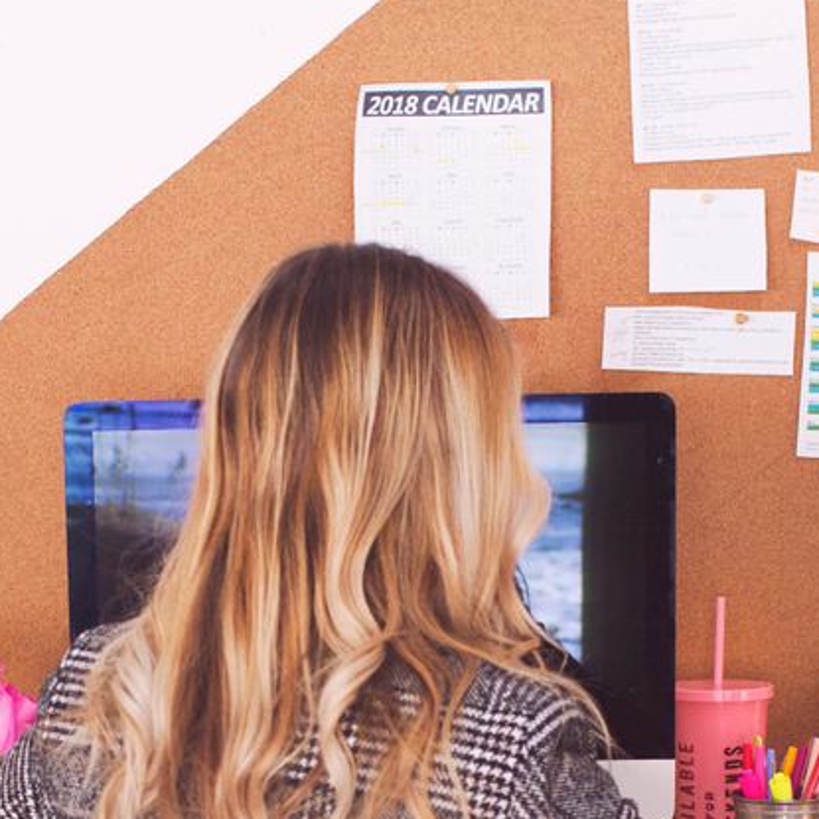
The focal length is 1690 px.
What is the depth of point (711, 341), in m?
1.978
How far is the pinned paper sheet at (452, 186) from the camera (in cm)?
198.3
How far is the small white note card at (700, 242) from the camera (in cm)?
196.5
